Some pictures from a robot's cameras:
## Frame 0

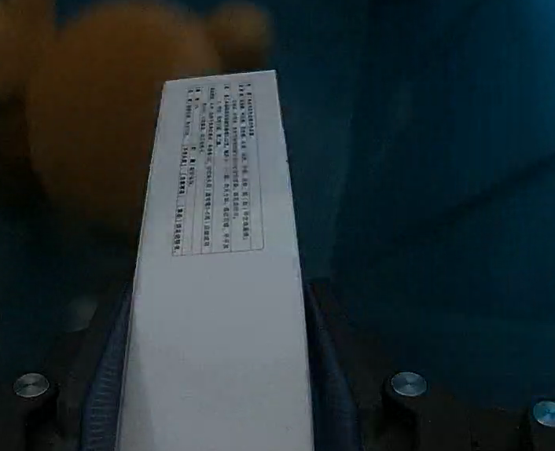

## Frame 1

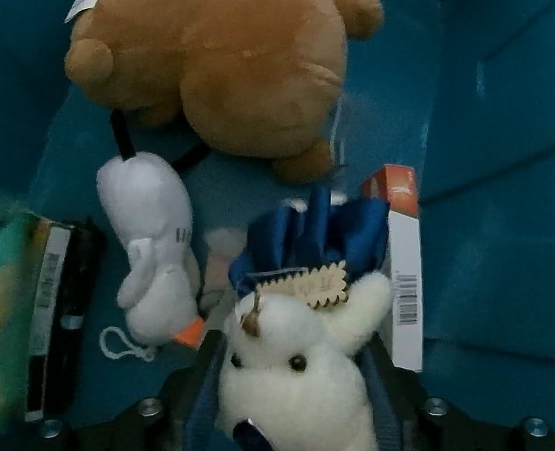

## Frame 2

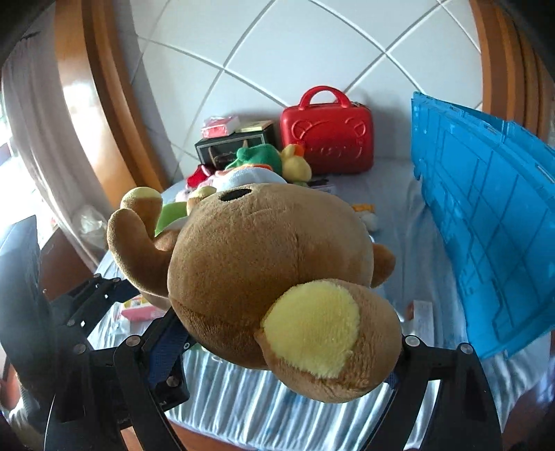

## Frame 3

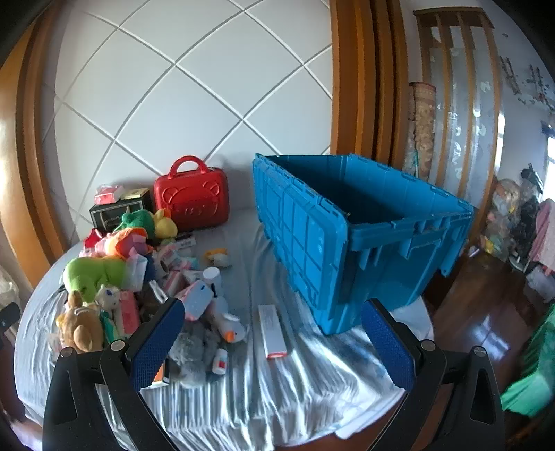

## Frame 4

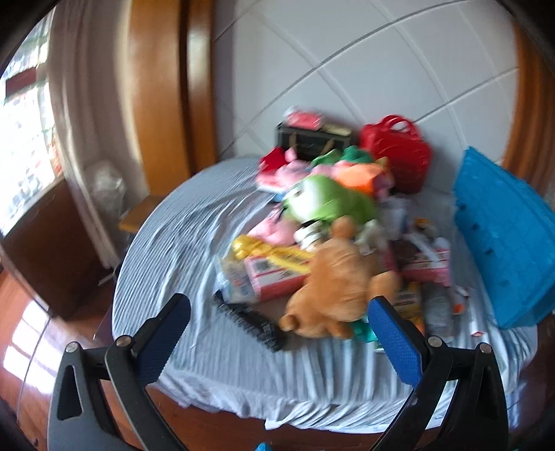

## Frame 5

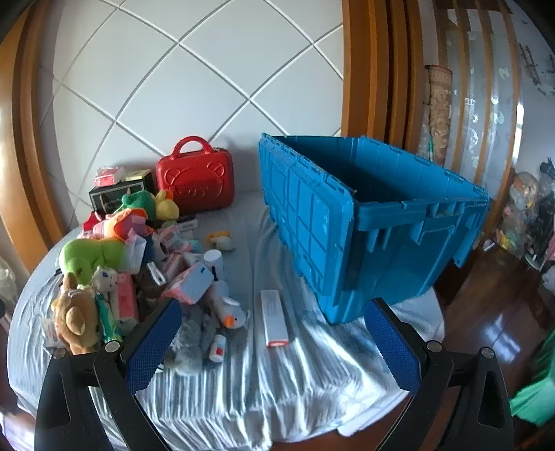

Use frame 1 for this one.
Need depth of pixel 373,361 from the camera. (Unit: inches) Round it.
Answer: 4in
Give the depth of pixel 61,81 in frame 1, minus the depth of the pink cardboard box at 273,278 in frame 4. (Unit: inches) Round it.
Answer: -6in
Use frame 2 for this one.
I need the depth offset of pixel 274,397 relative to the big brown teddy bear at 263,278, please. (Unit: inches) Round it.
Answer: 7in
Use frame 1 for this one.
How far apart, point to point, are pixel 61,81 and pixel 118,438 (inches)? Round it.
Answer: 11in
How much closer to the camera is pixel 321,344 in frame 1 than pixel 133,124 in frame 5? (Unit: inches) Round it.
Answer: 24in
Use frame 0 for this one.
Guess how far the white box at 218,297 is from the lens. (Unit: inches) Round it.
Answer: 4in
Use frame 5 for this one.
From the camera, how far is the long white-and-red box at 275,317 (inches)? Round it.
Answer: 16in
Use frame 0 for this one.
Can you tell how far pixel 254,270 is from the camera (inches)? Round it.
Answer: 4in
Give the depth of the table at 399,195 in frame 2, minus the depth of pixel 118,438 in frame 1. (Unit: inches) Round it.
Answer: 20in
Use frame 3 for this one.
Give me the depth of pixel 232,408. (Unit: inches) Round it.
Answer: 11in
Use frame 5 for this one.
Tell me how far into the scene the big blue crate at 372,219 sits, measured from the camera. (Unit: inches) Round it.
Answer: 10in
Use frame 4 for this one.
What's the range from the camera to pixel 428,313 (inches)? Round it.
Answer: 14in
